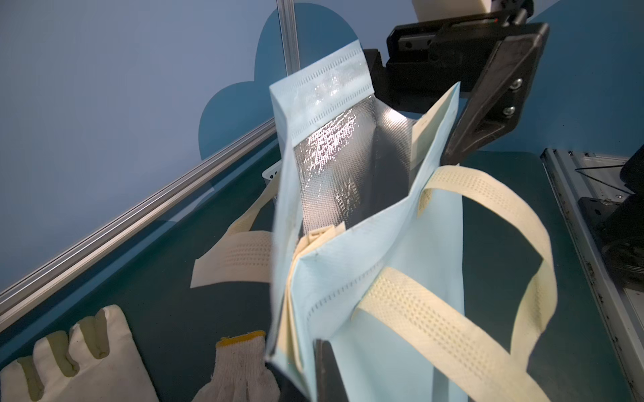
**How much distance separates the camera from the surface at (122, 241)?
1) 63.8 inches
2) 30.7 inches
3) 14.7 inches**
3)

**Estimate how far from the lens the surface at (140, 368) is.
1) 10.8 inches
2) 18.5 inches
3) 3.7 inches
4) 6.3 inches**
1)

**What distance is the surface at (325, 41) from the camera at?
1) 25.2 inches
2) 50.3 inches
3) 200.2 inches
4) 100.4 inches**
1)

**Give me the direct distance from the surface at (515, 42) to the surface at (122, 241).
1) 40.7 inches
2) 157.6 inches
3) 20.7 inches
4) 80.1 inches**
3)

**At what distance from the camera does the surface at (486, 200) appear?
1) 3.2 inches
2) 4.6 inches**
2)

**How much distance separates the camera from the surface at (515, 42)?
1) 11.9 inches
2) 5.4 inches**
2)

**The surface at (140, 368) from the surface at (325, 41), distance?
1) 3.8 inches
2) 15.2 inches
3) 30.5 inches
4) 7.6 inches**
3)

